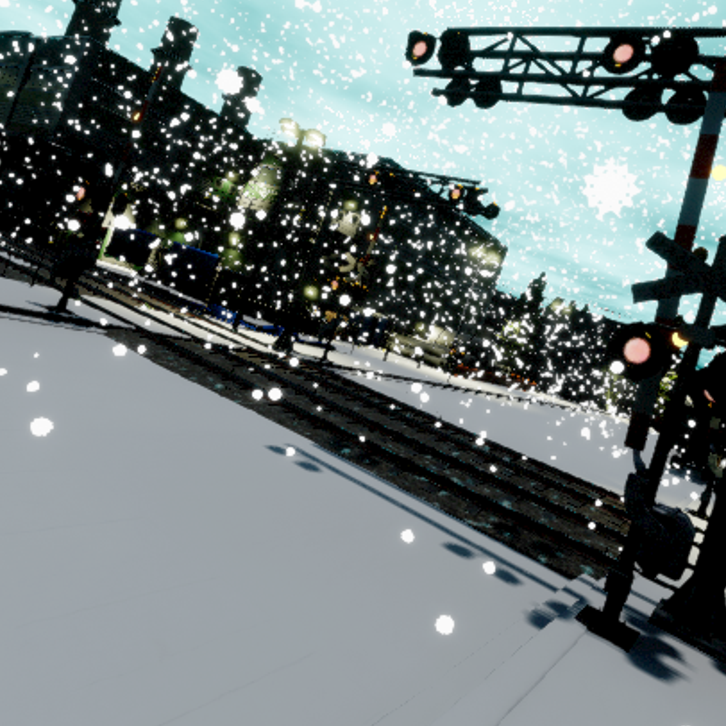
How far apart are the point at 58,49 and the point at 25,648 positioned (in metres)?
51.8

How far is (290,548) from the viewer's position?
750 cm

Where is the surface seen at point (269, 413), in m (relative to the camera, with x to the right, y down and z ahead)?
(-2.08, 1.12, 14.08)

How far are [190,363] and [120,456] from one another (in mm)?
8026

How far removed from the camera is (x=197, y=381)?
50.2 feet

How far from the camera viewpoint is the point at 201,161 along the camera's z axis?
168 feet

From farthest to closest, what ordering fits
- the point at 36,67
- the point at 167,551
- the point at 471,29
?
the point at 36,67 → the point at 471,29 → the point at 167,551

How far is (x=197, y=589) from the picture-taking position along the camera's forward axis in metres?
6.05

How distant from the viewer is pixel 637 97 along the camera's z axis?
962 cm

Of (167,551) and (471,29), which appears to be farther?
(471,29)

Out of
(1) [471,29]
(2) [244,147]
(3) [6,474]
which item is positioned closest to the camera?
(3) [6,474]

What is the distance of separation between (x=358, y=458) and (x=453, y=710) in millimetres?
7831

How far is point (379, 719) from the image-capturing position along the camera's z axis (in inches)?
189

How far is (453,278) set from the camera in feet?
190

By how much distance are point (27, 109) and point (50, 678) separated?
171 feet

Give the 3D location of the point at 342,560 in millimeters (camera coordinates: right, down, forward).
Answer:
(-187, 2437, 7562)

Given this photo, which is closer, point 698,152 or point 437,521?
point 698,152

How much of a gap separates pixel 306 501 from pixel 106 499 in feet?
9.40

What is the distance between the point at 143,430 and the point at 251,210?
1637 inches

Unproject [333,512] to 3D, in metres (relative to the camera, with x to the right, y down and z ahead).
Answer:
(-0.37, 2.22, 9.12)

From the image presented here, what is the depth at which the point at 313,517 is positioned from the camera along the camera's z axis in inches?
342

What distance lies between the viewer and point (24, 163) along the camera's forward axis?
4490 centimetres
